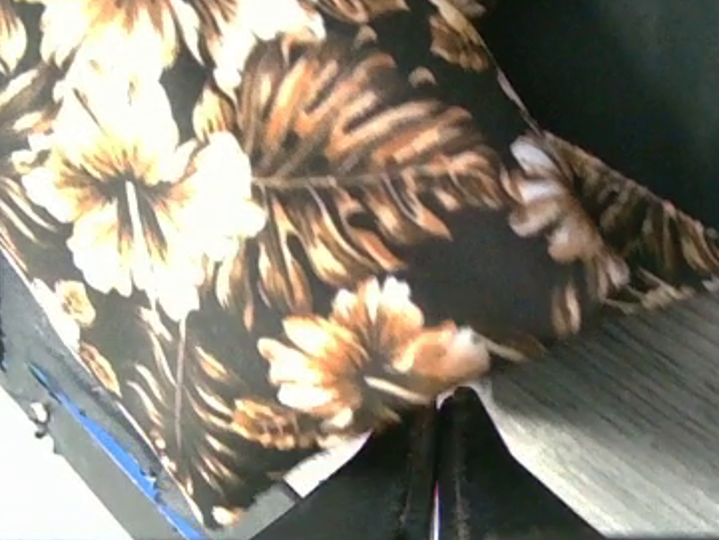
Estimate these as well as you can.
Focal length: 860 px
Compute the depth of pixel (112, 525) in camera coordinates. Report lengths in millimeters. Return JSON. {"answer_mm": 335}
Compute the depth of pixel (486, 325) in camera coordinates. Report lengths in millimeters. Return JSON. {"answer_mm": 79}
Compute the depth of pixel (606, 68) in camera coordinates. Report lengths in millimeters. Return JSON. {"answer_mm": 101}
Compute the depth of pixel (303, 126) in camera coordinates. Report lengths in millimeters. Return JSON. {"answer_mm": 82}
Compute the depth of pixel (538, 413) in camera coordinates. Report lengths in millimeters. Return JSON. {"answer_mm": 140}
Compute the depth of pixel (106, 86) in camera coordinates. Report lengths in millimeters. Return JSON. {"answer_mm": 90}
